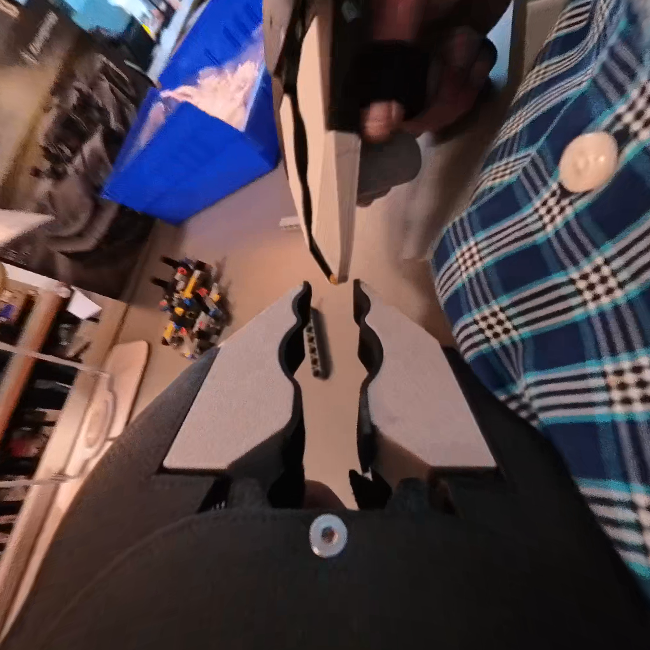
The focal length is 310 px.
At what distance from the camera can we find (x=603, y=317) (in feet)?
0.195

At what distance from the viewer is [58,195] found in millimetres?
515

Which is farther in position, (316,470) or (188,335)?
(188,335)

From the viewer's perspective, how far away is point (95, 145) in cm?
52.7

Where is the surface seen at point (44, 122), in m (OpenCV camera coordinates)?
(-0.429, -0.310, 0.482)

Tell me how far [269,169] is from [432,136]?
7.77 inches

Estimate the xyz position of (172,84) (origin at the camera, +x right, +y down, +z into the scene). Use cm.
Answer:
(-23.5, -37.1, 48.0)

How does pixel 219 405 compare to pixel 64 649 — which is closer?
pixel 64 649

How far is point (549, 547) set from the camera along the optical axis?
5.1 centimetres

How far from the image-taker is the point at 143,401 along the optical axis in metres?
0.377

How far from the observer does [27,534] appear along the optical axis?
1.675 ft

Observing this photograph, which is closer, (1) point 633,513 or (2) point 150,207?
(1) point 633,513

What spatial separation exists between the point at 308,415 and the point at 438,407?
0.133 meters

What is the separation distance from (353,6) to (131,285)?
1.983 ft

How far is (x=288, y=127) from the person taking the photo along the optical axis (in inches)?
6.38

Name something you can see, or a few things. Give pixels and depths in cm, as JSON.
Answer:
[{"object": "black beam", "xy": [315, 342], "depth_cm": 20.2}]

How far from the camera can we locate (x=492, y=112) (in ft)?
0.578

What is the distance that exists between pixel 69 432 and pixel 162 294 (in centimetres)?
31.4
